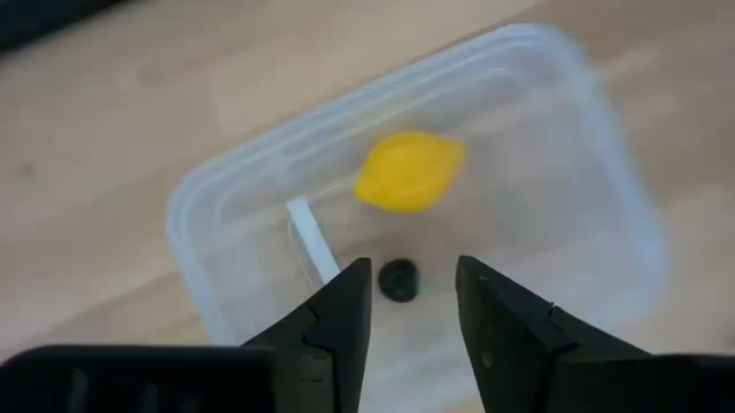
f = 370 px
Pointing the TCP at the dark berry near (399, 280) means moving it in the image down.
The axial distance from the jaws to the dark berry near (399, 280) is 3.8 inches.
